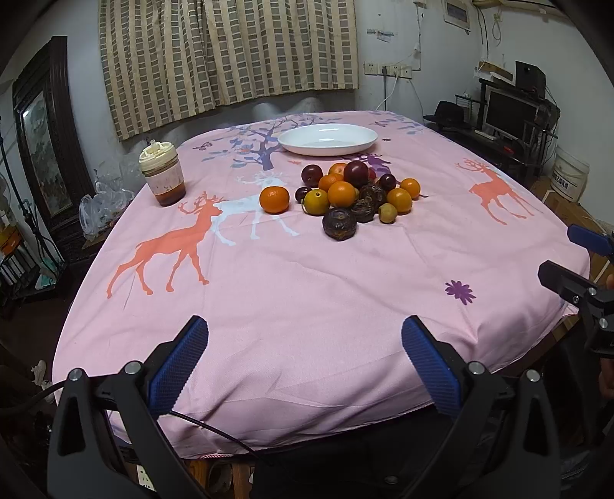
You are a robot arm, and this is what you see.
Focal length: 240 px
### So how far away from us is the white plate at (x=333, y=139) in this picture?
60.5cm

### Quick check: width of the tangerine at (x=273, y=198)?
4.4cm

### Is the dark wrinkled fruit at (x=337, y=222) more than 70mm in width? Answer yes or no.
No

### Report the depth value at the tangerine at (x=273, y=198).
33.5cm

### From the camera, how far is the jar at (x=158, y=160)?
36.0cm

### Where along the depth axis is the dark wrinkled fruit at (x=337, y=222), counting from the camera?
28.7cm

